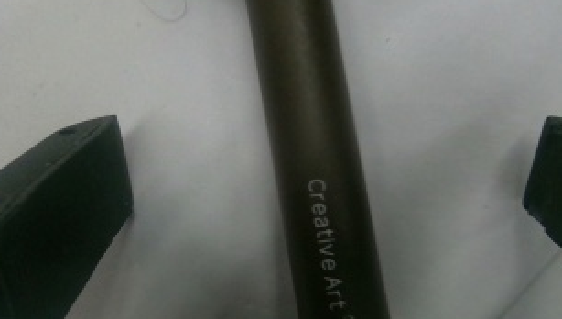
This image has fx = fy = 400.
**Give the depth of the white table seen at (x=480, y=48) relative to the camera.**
~0.095 m

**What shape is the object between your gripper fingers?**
It is a long, straight cylinder.

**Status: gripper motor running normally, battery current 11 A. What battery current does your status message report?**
The status message reports a battery current of 11 A.

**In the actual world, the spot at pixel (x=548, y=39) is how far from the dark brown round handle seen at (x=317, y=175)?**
~0.070 m

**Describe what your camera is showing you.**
A dark, brownish cylindrical object with pale lettering lies on a whitish surface, with dark gripper fingers at the left and right edges.

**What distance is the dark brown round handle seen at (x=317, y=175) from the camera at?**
~0.077 m

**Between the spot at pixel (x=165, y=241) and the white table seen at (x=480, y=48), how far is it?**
~0.089 m

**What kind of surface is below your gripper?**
A plain whitish surface

